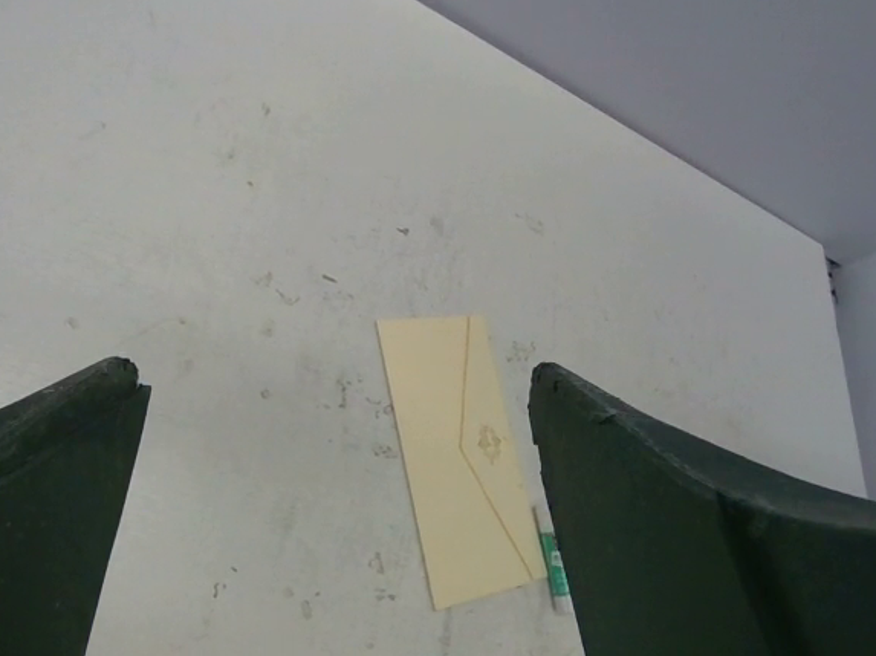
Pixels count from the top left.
Q: Is the envelope located at (479, 535) on the gripper's right or left side?
A: Going by the photo, right.
Q: How far forward, along the gripper's axis, is the envelope located at (479, 535) from the tips of the jaws? Roughly is fine.
A: 101 millimetres in the pointing direction.
